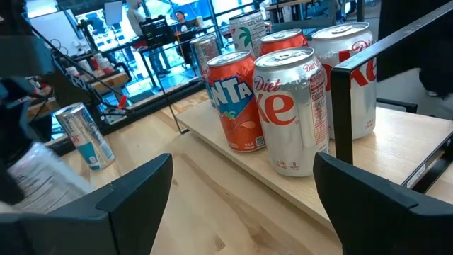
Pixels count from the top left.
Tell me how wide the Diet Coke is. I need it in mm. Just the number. 63
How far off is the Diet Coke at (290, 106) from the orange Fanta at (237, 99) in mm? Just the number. 83
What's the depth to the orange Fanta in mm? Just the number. 273
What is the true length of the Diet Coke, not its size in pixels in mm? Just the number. 131
